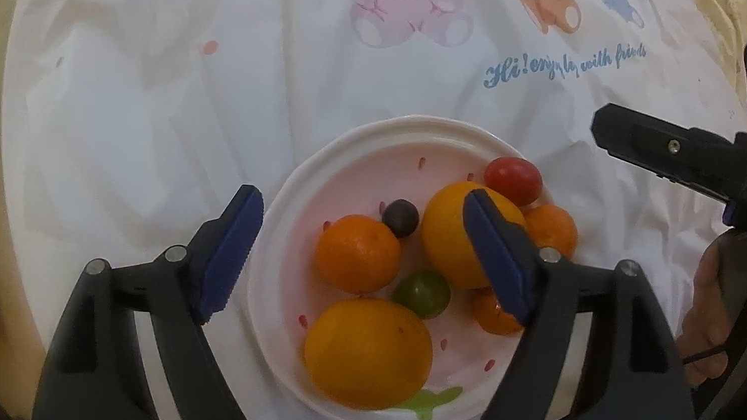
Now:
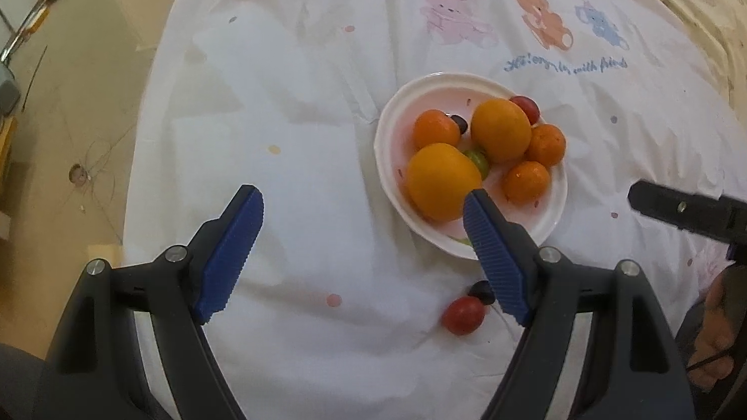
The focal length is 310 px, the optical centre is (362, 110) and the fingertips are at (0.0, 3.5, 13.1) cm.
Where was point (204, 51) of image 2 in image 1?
[31, 127]
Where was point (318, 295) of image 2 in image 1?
out of view
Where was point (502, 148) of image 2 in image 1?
[465, 277]
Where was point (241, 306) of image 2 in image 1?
out of view
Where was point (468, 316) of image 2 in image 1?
out of view
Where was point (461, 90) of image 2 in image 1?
[407, 148]
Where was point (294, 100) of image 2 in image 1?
[127, 211]
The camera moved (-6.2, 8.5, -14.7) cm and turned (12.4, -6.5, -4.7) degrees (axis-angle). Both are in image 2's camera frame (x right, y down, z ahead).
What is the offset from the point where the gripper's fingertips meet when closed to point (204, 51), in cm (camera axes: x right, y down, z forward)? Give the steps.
Same point in image 1: (31, 127)
Lens distortion: too large to triangulate
Depth ≈ 29.9 cm
Right of the camera ≈ -17.0 cm
Down from the camera ≈ -6.3 cm
From the fingertips = (right, down, depth) - fingertips = (-17.0, -6.3, 29.9) - (0.0, 3.5, 13.1) = (-17.0, -9.8, 16.8) cm
Is that point where the fingertips would close? no
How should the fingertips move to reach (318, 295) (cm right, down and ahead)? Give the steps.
Same point in image 1: out of view, so can't triangulate
Depth ≈ 18.7 cm
Right of the camera ≈ -3.1 cm
Down from the camera ≈ 12.9 cm
From the fingertips = (right, down, depth) - fingertips = (-3.1, 12.9, 18.7) - (0.0, 3.5, 13.1) = (-3.1, 9.4, 5.6) cm
Is that point where the fingertips would close? no
